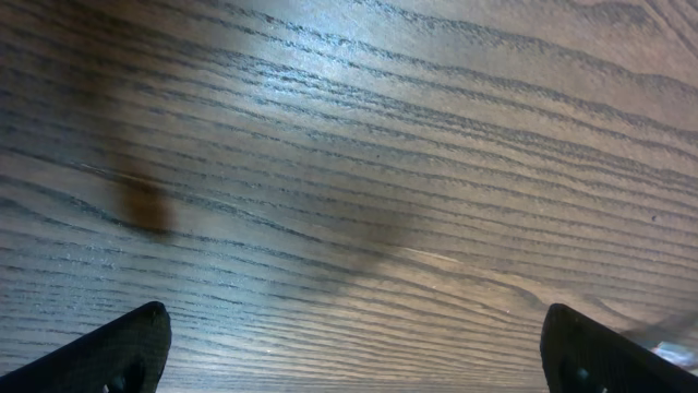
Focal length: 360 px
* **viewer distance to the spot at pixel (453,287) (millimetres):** 166
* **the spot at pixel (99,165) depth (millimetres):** 99
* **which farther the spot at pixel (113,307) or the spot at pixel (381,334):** spot at pixel (381,334)
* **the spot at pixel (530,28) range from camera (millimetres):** 123
